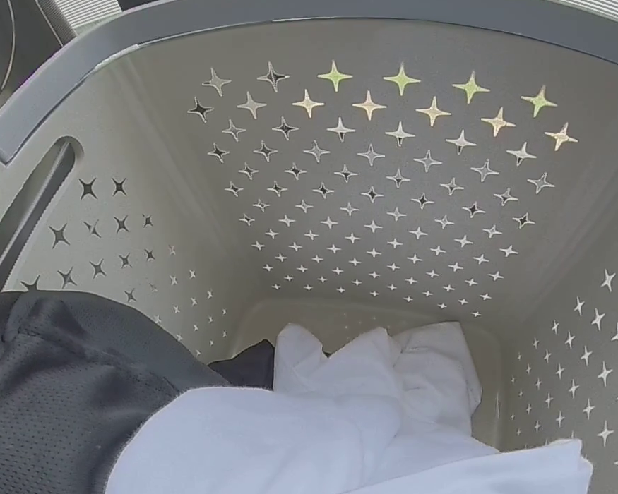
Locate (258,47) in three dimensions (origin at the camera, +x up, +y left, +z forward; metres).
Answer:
(0.133, 0.033, 0.241)

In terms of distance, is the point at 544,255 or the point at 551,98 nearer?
the point at 551,98

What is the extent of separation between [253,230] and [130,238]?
0.450 feet

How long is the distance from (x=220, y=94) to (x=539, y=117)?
21.9cm

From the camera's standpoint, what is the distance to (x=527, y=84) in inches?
8.05

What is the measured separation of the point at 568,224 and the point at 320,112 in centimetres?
21.4

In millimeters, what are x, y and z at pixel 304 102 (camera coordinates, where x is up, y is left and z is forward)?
(104, 4, 269)

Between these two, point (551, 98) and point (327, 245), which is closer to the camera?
point (551, 98)

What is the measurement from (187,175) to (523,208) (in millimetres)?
290

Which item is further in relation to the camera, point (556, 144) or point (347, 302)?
point (347, 302)

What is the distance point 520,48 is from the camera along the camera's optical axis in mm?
189

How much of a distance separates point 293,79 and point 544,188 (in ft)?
0.647

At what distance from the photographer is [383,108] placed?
0.832 feet

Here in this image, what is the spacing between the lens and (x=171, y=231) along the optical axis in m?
0.345

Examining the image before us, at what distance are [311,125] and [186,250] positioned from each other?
0.178m

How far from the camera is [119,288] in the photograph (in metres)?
0.284

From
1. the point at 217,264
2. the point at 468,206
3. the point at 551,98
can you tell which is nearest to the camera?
the point at 551,98

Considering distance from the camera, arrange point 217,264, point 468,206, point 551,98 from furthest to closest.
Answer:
point 217,264, point 468,206, point 551,98

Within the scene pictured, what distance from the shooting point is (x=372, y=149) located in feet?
0.930

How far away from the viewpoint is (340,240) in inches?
14.90

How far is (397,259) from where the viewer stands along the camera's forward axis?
1.234 feet

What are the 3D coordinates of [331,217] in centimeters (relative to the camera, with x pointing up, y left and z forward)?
(2.9, -2.1, 35.6)

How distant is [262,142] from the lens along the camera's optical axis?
307mm
